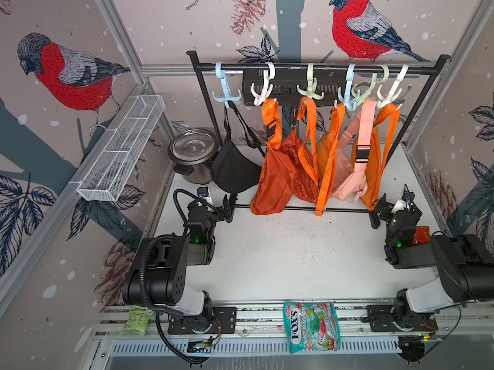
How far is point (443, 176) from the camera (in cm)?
100.8
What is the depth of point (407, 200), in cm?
75.9
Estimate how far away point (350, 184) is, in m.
0.86
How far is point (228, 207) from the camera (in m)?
0.86
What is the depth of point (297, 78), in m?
0.62
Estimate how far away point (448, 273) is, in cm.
47.3
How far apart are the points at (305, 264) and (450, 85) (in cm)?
90.6
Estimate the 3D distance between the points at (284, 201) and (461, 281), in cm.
57.2
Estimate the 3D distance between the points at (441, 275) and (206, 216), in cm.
59.4
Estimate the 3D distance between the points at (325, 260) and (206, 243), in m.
0.42
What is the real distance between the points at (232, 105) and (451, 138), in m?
0.83
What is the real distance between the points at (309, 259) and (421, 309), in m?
0.36
